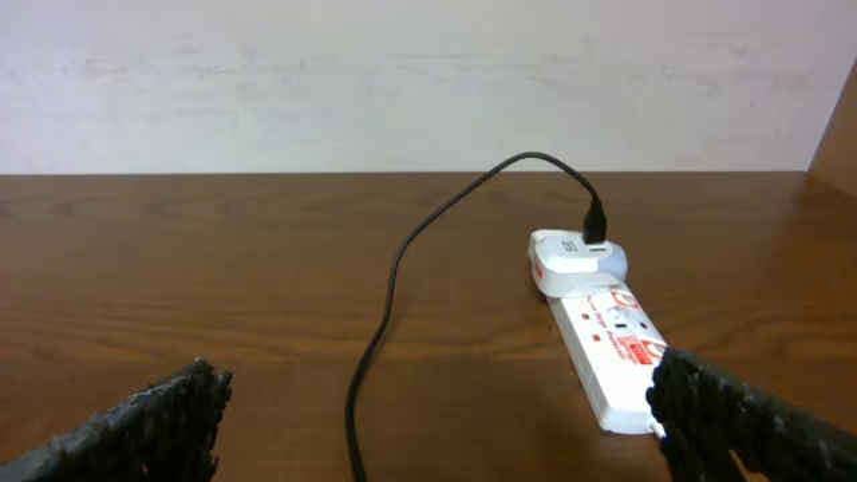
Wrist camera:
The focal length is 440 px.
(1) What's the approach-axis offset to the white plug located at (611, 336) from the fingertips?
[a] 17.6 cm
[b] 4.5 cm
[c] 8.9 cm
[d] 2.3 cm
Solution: [a] 17.6 cm
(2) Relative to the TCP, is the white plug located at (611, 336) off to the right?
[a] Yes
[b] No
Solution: [a] Yes
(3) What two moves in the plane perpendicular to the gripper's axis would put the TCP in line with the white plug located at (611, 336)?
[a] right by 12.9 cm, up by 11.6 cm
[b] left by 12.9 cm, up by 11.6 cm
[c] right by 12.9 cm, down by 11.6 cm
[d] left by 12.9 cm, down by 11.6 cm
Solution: [c] right by 12.9 cm, down by 11.6 cm
